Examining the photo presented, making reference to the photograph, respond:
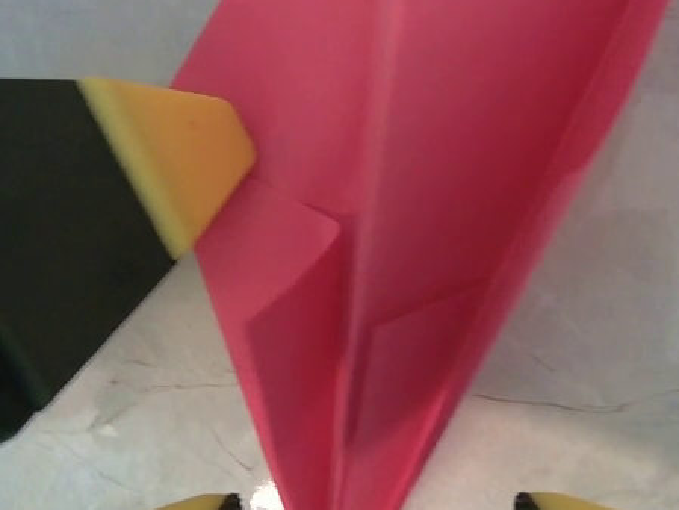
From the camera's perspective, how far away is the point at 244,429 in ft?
0.518

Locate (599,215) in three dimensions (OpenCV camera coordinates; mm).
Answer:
(55, -8, 125)

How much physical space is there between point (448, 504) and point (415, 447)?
0.019m

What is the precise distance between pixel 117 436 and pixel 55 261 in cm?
9.1

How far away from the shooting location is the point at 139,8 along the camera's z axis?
0.564 ft

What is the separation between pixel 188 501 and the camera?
84 mm

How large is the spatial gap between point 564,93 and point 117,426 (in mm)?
149

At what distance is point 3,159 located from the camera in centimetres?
10.0

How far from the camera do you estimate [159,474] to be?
0.553ft

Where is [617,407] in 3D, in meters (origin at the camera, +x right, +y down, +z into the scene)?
(0.060, 0.033, 0.122)

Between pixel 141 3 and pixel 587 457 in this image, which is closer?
pixel 587 457

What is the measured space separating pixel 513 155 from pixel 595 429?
2.46 inches

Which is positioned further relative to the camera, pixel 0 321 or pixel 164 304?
pixel 164 304

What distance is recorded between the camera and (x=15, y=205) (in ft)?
0.329

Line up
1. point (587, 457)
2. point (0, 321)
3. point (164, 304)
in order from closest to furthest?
point (0, 321) < point (587, 457) < point (164, 304)

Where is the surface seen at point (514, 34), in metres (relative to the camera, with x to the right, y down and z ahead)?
(0.031, -0.039, 0.105)

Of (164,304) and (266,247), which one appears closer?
(266,247)

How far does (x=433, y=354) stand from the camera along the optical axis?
5.04 inches

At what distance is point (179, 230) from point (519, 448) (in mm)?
87

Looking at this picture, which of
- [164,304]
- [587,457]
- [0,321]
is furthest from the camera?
[164,304]

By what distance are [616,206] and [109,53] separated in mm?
142

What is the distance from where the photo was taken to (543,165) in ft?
0.368

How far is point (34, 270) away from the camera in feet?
0.332
